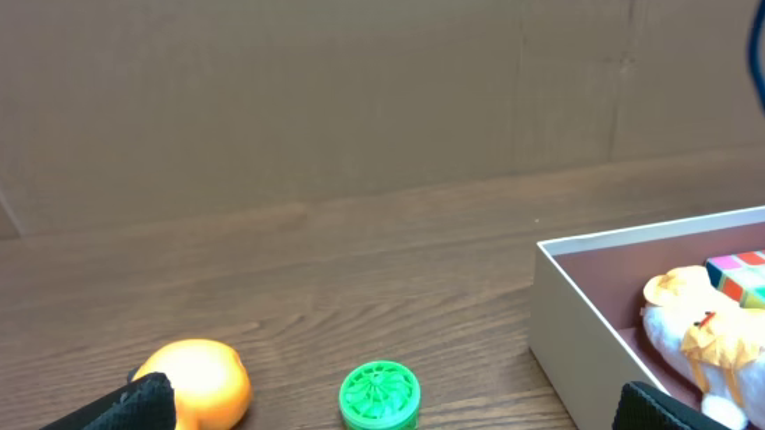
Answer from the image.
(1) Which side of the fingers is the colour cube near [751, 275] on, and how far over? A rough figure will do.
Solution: 24cm right.
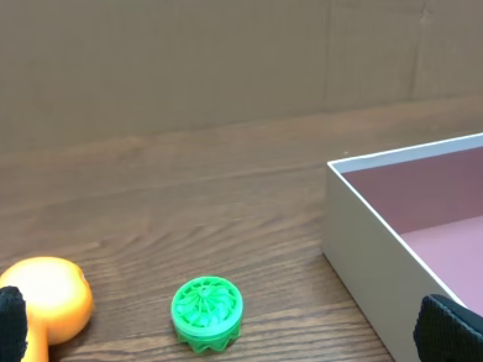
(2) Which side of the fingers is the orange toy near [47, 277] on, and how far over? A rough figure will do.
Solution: 12cm left.
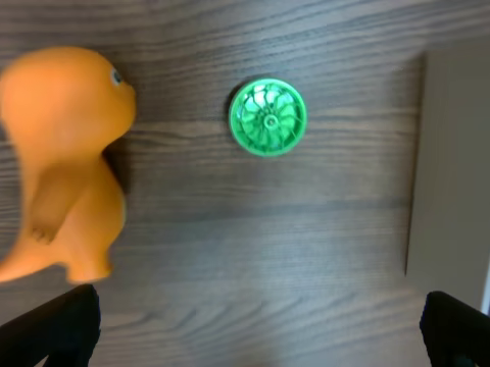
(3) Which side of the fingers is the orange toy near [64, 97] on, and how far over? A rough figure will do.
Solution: 10cm left.
